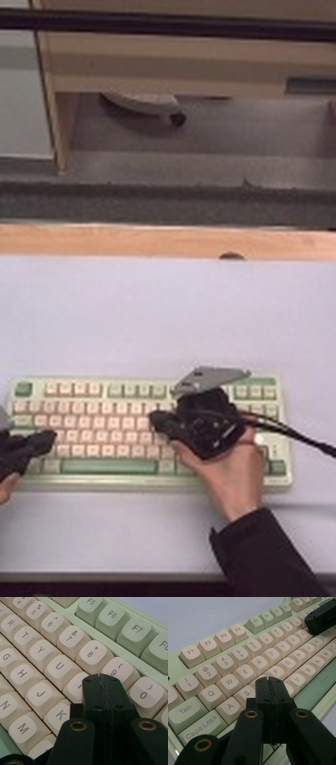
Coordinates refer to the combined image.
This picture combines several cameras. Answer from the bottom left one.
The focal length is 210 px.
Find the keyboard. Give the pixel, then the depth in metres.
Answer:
(21,644), 0.139 metres

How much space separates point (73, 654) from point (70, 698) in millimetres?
28

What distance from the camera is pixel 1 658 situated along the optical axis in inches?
5.34

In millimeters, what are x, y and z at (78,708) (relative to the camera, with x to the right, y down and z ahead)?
(-2, 11, 85)

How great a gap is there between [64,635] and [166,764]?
3.97 inches

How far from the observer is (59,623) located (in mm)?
136

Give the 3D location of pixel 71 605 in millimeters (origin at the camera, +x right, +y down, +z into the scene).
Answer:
(-10, -56, 153)

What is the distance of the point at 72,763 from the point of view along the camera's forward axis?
2.01 inches

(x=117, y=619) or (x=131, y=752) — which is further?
(x=117, y=619)

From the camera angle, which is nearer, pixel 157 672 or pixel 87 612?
pixel 157 672

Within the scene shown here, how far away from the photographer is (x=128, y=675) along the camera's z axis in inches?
4.34

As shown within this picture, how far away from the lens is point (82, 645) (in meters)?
0.128

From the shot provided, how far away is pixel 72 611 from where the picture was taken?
0.150 meters

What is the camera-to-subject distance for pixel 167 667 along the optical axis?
11.2cm

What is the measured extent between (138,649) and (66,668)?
0.043 metres

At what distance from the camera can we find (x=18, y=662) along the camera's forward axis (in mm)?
132

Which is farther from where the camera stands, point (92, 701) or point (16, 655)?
point (16, 655)
